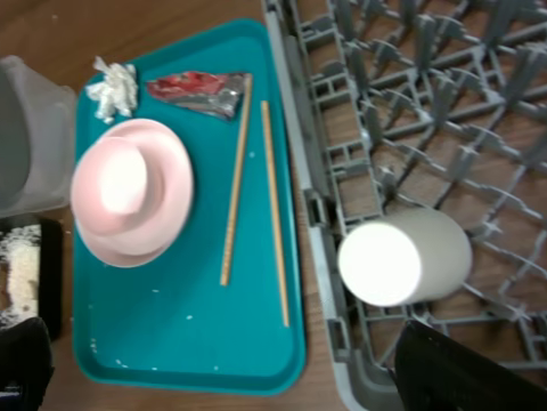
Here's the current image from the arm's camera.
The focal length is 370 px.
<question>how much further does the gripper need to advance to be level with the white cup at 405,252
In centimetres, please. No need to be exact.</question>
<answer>13 cm</answer>
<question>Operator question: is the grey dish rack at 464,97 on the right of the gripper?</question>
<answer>yes</answer>
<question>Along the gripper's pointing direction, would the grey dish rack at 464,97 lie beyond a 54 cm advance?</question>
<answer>no</answer>
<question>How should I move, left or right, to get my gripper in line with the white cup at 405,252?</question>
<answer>right</answer>
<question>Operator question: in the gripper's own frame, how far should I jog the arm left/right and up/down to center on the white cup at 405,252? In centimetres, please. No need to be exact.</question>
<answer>right 11 cm / down 5 cm</answer>
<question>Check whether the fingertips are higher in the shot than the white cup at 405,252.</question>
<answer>no</answer>
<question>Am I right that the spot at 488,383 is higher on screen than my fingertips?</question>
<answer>no</answer>
